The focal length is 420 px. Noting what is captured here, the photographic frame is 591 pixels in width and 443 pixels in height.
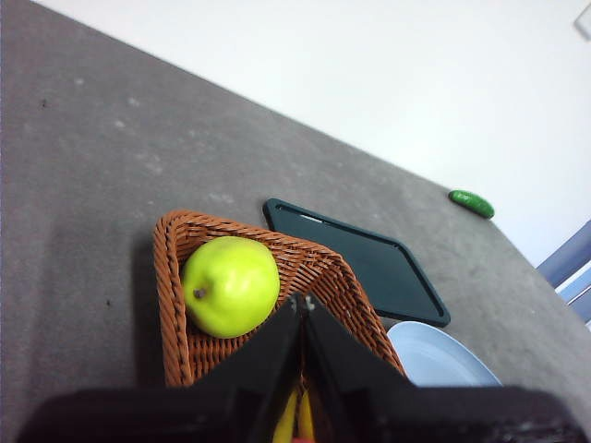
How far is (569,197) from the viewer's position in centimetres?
126.0

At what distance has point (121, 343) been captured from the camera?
0.951ft

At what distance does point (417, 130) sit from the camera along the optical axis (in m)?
0.952

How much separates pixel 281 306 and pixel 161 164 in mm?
398

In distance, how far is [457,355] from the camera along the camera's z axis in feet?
1.659

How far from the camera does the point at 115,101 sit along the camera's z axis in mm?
523

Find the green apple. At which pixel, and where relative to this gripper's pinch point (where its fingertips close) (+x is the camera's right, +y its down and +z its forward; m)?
(232,287), offset (-0.048, 0.014, 0.158)

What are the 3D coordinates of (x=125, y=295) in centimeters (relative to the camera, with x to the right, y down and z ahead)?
(-13.5, 5.6, 32.0)

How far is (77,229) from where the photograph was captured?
0.342m

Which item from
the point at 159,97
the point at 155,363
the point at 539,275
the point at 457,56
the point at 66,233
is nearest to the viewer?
the point at 155,363

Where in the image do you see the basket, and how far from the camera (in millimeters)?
(176, 305), 254 millimeters

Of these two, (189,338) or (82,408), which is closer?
(82,408)

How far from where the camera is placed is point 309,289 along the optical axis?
1.349 feet

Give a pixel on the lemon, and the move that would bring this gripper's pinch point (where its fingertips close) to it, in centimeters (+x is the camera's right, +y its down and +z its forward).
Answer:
[288,422], offset (-0.4, 2.0, -2.0)

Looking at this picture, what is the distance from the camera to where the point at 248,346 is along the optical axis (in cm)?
9.5

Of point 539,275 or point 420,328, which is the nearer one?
point 420,328

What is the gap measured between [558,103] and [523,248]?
1.830 ft

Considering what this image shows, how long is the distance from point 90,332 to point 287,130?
57.1 cm

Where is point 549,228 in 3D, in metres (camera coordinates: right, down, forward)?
(0.791, 0.020, 1.350)

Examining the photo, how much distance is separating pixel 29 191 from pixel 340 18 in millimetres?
591
